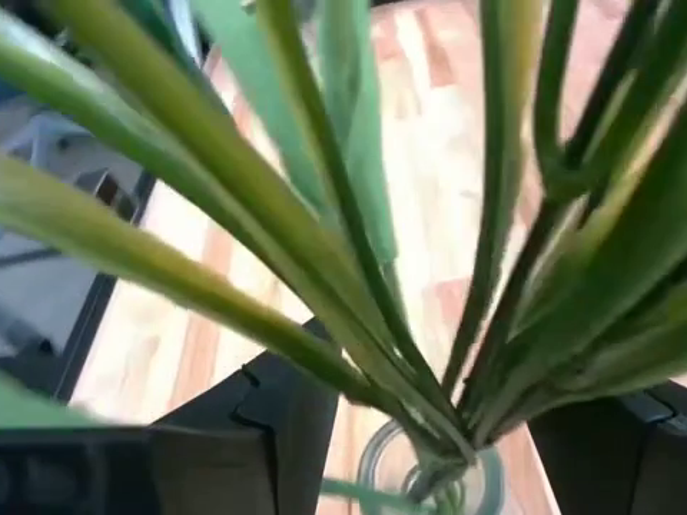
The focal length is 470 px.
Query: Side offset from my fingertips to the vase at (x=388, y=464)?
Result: I'd say 0.012 m to the left.
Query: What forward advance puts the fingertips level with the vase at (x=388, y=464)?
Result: Around 0.092 m forward.
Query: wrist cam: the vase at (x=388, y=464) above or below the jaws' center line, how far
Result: 0.132 m down relative to the gripper axis.
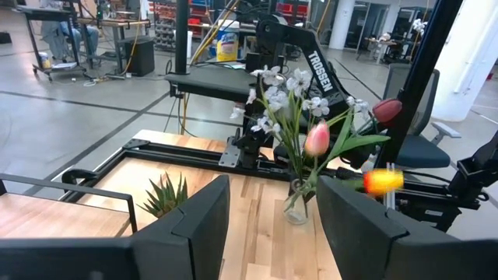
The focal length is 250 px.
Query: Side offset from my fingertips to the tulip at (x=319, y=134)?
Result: I'd say 0.114 m to the right.
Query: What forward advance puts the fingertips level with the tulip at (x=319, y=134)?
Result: Around 0.345 m forward.
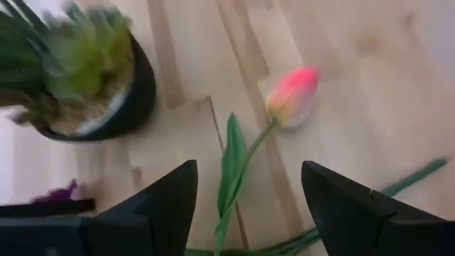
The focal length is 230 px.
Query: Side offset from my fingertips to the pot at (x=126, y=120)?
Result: I'd say 0.091 m to the left.
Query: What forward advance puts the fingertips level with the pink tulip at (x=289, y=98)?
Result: Around 0.073 m forward.
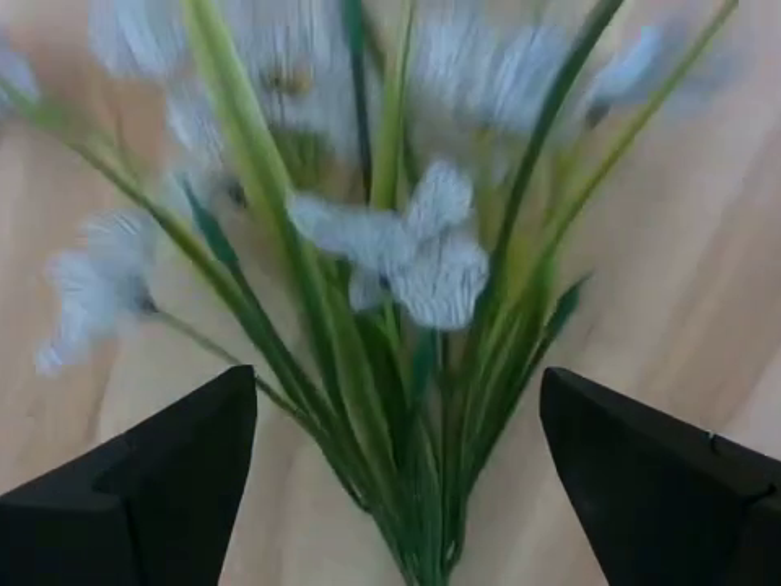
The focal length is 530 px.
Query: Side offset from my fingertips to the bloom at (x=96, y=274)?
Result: I'd say 0.085 m to the left.
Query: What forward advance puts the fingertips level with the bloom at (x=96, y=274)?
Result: Around 0.049 m forward.
